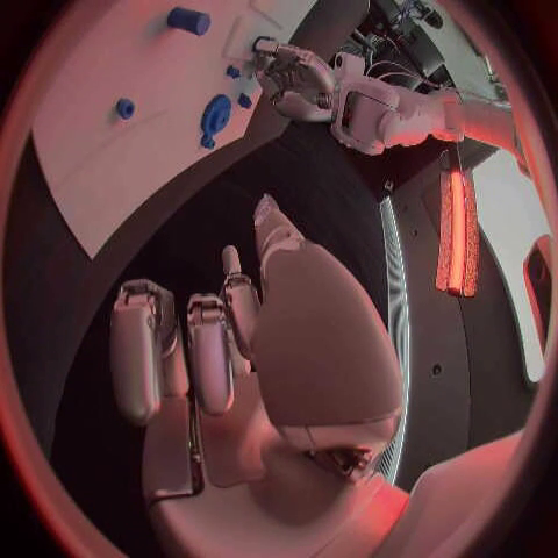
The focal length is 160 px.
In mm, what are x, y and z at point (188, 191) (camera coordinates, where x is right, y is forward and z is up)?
(-199, 312, 163)

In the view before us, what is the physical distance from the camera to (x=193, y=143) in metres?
0.207

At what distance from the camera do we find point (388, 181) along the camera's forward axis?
1.985m

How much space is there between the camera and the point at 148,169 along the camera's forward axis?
0.153 metres

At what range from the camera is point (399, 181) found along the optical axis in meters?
1.861

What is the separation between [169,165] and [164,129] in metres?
0.062

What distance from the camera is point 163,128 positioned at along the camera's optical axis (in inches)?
5.19

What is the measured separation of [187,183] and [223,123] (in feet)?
0.439

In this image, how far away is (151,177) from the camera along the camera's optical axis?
16.9 centimetres

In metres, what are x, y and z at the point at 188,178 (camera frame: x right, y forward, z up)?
(-0.183, 0.280, 0.171)

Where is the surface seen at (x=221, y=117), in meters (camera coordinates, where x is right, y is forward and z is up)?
(-0.087, 0.197, 0.211)

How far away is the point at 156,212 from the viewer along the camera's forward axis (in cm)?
24.1

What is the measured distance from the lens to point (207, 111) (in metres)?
0.173

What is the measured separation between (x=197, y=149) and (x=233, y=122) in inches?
3.88

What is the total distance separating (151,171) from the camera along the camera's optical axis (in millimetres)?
162
